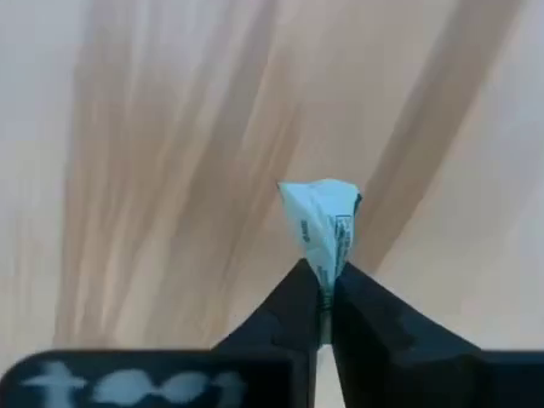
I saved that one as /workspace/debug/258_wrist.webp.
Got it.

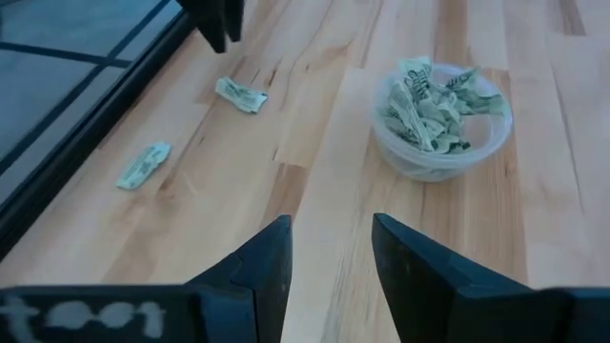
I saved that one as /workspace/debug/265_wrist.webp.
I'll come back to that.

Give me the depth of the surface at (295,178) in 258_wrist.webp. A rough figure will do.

Looks like 11 centimeters.

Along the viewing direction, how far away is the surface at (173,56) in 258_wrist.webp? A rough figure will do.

It's about 11 centimeters away.

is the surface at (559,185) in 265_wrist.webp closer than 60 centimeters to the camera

yes

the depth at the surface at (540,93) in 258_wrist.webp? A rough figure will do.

Roughly 10 centimeters from the viewpoint.

